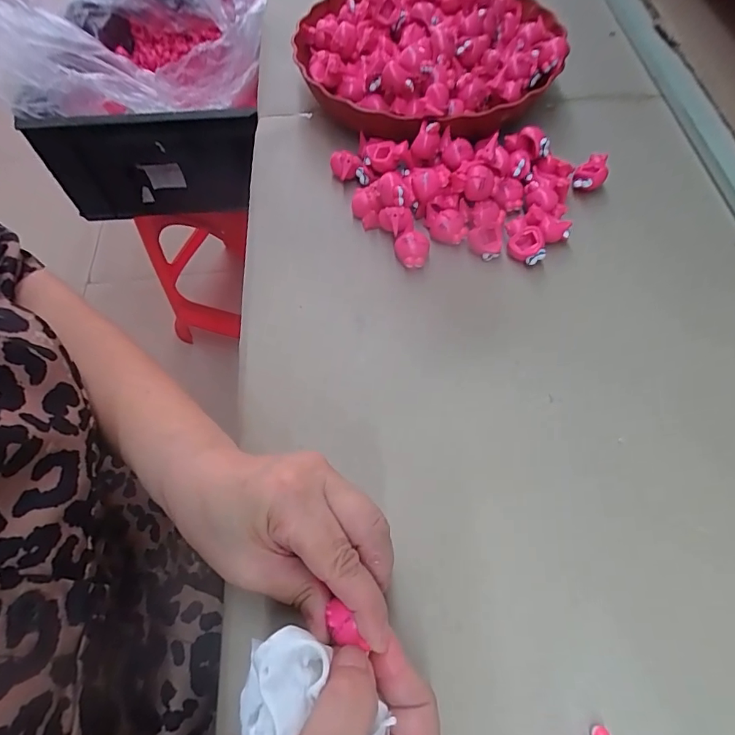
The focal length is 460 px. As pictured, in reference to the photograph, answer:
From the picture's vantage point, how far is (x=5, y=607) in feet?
0.536

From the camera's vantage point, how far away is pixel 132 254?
1.052 meters

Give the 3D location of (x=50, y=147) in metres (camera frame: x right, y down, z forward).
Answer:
(-0.467, -0.324, 0.680)

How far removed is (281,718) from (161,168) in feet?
2.406

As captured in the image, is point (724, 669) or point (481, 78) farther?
point (481, 78)

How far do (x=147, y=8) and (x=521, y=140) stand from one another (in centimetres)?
100.9

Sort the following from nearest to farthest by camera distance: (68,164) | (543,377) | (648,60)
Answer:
(543,377), (648,60), (68,164)

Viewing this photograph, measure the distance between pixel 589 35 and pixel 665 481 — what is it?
485 millimetres

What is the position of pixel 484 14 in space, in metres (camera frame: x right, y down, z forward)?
(0.096, -0.291, 0.381)

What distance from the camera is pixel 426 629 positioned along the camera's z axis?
0.776 feet

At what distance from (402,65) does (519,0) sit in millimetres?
185

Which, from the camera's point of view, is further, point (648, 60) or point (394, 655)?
point (648, 60)

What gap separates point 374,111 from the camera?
0.374 meters

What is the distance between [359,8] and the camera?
1.430 feet

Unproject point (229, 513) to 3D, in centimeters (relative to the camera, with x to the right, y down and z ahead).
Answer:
(-6.1, 6.5, 20.5)

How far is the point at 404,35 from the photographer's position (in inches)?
15.79

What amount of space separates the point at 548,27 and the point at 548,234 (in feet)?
0.757

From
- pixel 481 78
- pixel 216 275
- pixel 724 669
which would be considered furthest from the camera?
pixel 216 275

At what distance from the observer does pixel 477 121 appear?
0.375 meters

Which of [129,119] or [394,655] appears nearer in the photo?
[394,655]

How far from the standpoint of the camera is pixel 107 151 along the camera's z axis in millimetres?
679

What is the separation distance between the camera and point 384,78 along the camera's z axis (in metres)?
0.368

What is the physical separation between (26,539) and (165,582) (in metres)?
0.147
